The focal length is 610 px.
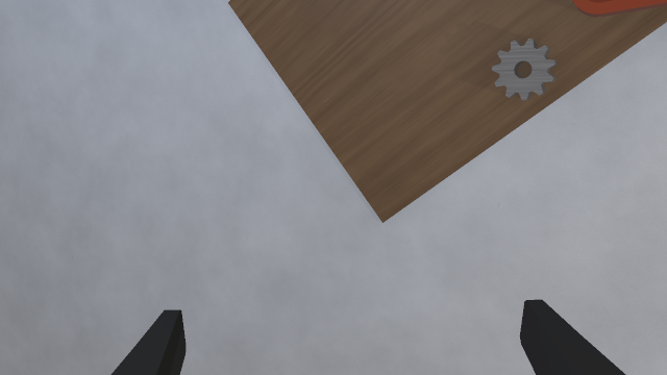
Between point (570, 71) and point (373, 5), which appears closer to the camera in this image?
point (570, 71)

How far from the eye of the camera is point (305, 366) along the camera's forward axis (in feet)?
1.70

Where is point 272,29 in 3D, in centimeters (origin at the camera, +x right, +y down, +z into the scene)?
(-4.8, -12.4, 47.5)

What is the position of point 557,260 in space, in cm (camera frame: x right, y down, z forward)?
(15.4, 5.1, 41.8)

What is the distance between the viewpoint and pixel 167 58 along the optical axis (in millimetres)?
525

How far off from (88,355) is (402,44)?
456 millimetres

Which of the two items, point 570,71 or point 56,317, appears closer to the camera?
point 570,71

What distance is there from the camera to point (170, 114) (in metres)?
0.53

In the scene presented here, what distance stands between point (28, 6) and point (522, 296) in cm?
51.8

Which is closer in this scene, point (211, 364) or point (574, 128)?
point (574, 128)

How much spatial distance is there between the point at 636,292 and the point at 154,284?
0.41 metres

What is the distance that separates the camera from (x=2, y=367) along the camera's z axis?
0.69 meters

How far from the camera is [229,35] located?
495 mm

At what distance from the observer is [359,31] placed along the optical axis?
17.58 inches

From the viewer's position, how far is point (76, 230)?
1.987ft

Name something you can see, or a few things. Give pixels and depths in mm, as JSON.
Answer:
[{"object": "gear", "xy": [514, 63], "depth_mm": 388}]

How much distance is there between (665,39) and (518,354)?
0.23m

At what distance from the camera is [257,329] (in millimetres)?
534
